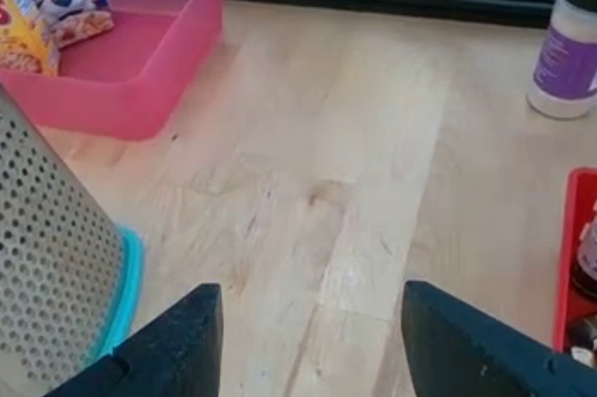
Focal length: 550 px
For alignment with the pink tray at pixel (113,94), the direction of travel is left.
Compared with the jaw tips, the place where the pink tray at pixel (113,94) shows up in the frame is higher.
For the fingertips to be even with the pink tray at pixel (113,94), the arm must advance 0.31 metres.
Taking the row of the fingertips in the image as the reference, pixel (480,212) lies above it.
